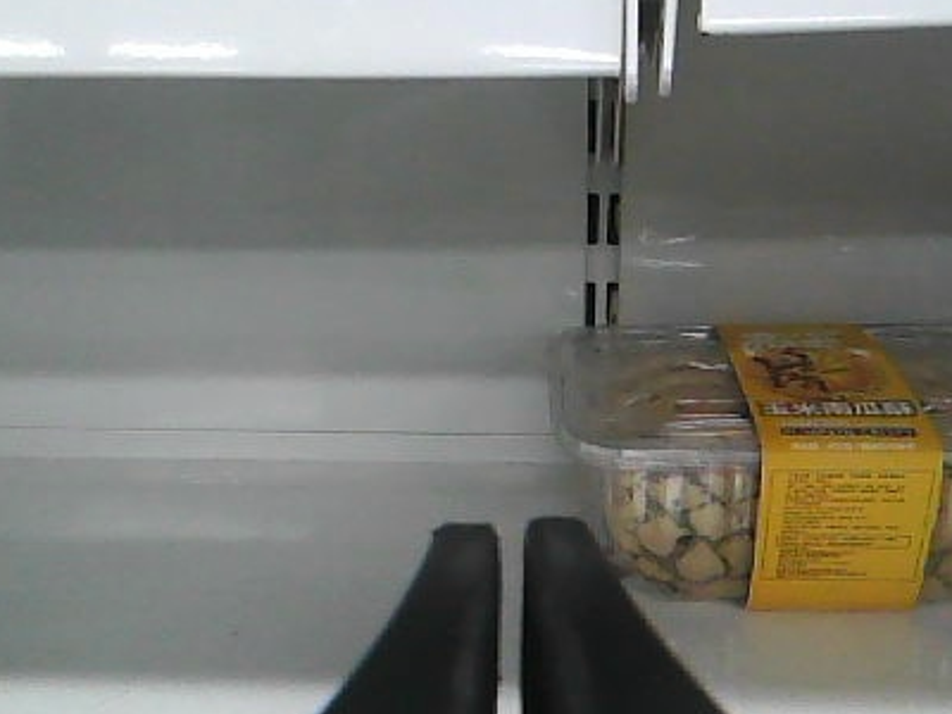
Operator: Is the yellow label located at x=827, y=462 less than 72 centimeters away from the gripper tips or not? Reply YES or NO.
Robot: YES.
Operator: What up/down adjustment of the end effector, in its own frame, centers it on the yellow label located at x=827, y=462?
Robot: 16.0 centimeters down.
